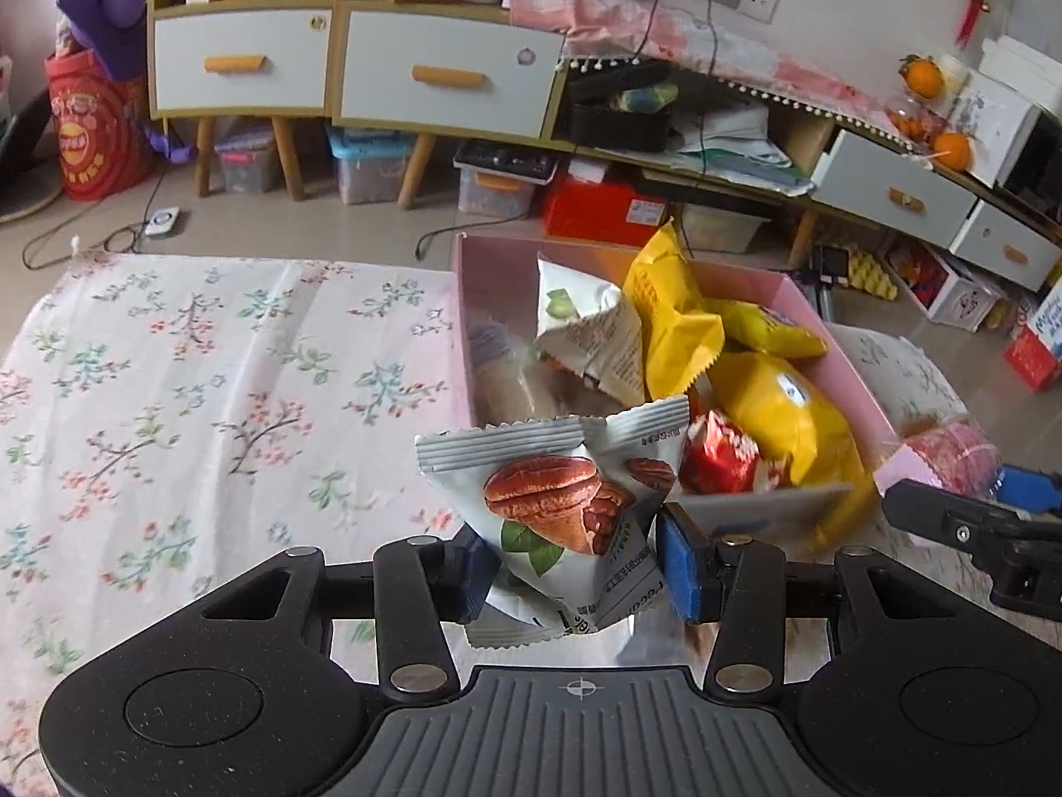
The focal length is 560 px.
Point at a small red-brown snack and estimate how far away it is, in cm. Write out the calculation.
Position in the image: (543, 494)
Edge pixels: (483, 493), (587, 506)
Span in pixels = √((587 - 483)² + (506 - 493)²) = 105 px
Real span ≈ 2.3 cm
Depth = focal length × real span / span in pixels = 560 × 2.3 / 105 = 12.3 cm
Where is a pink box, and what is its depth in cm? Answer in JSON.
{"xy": [498, 269], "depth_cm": 34.5}
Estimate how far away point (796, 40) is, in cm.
105.2
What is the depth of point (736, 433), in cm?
27.4
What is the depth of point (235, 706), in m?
0.047
